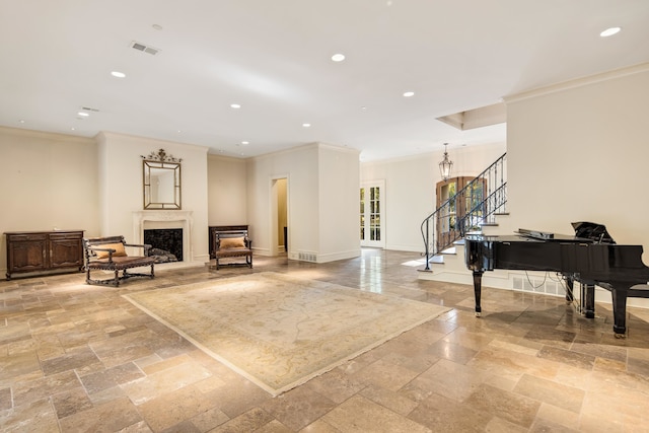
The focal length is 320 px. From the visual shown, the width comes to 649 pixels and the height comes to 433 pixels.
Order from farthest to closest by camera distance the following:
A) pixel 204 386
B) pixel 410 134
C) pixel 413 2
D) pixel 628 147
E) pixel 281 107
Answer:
pixel 410 134 → pixel 281 107 → pixel 628 147 → pixel 413 2 → pixel 204 386

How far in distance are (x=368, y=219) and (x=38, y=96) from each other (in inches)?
355

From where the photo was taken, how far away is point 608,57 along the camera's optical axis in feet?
12.3

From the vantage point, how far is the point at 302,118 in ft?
19.8

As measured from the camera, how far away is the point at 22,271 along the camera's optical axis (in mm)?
6270

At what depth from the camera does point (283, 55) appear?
362 cm

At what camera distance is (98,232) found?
749 cm

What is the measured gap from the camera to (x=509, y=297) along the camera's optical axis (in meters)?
4.53

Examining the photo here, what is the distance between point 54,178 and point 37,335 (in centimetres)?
512

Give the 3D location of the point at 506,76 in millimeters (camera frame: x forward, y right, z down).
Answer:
(4234, 2398, -1844)

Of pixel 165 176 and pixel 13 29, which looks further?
pixel 165 176

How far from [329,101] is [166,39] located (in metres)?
2.53

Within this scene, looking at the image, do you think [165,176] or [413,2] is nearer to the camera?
[413,2]

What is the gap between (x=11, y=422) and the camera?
6.29 feet

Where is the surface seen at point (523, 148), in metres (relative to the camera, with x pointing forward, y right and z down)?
(4.84, 3.00, -1.02)

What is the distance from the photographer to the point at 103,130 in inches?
266

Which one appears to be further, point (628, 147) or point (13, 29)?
point (628, 147)

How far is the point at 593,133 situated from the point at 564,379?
140 inches

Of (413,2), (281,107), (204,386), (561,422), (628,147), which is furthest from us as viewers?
(281,107)

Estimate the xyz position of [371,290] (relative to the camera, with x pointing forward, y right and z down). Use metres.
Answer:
(5.05, 0.74, 1.16)

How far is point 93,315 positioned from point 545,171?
6359 millimetres

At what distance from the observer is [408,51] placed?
3.58 metres

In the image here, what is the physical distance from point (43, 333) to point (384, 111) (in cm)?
556
